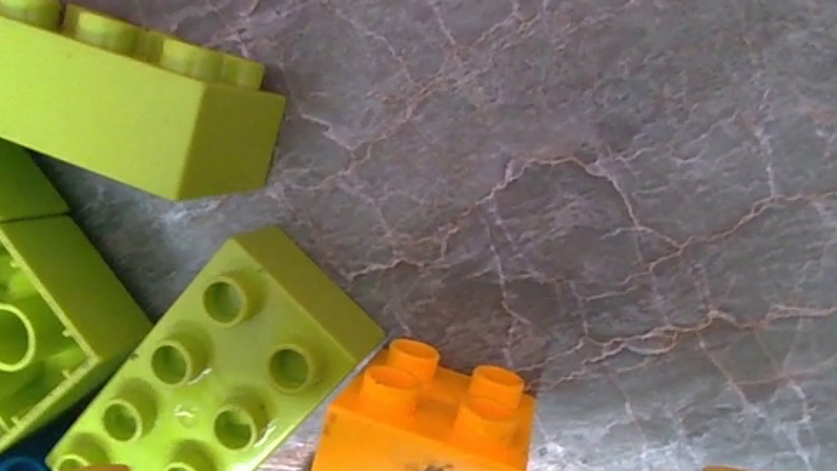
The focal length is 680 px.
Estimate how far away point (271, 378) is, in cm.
11.6
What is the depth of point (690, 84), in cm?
11.5
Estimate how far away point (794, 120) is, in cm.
11.2
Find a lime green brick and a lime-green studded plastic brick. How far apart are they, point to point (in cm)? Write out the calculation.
Lime green brick: at (26, 318), depth ≈ 12.5 cm
Lime-green studded plastic brick: at (165, 115), depth ≈ 10.3 cm
Offset across the image ≈ 4.8 cm
Depth offset = 12.5 - 10.3 = 2.2 cm
Total distance = sqrt(offset across the image^2 + depth offset^2) = sqrt(4.8^2 + 2.2^2) = 5.3 cm
